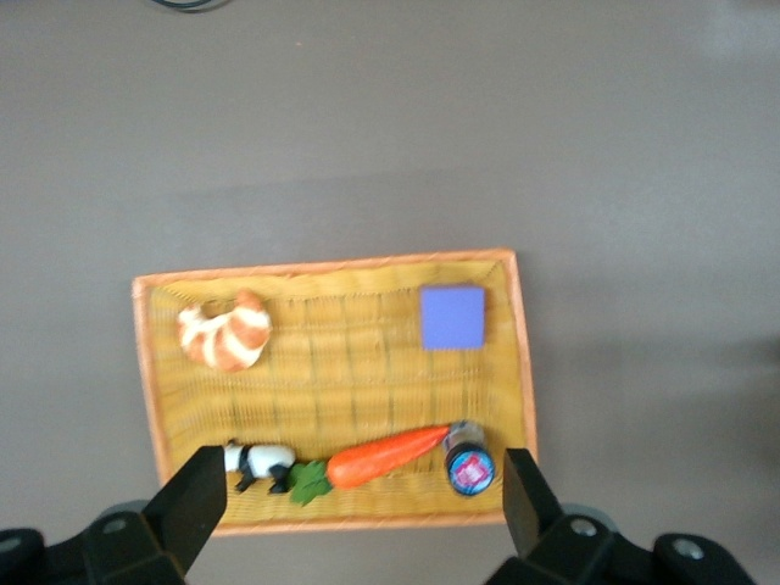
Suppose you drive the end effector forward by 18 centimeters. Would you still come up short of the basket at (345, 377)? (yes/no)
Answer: yes
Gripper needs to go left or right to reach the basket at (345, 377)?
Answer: left
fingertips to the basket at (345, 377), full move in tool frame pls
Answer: left by 4.6 centimeters, down by 6.3 centimeters, forward by 37.7 centimeters
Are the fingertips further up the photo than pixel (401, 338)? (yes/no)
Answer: no
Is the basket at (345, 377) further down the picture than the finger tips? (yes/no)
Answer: no
